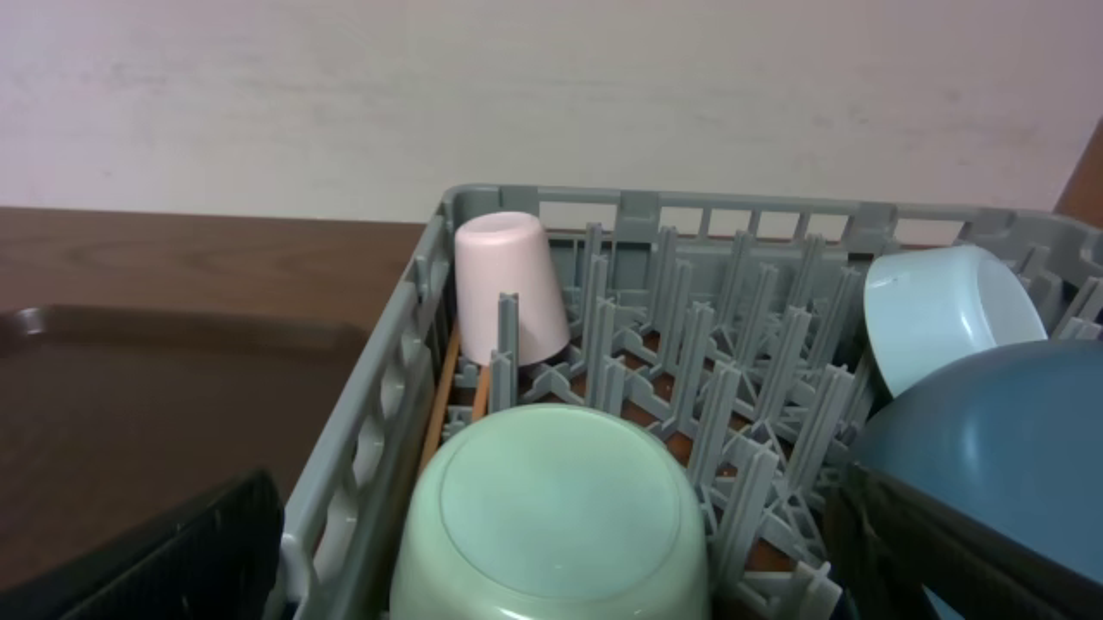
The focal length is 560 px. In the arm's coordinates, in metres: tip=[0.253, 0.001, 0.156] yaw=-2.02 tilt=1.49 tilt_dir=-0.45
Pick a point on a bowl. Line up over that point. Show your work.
Bowl: pixel (552, 515)
Spot straight below the gripper: below the image
Offset right in the image ≈ 0.002 m
Offset up in the image ≈ 0.055 m
Image right, in the arm's axes = (cos(yaw), sin(yaw)) = (cos(-2.02), sin(-2.02)) = (-0.434, -0.901)
Image up, in the arm's axes = (-sin(yaw), cos(yaw)) = (0.901, -0.434)
Move = offset right · image right + offset up · image up = 0.002 · (-0.434, -0.901) + 0.055 · (0.901, -0.434) = (0.049, -0.026) m
Goal = tip + move = (0.253, 0.001) + (0.049, -0.026) = (0.302, -0.025) m
Length of the move = √(0.049² + (-0.026)²) = 0.055 m
Already lined up (within 0.02 m)? 0.055 ≥ 0.02, so no
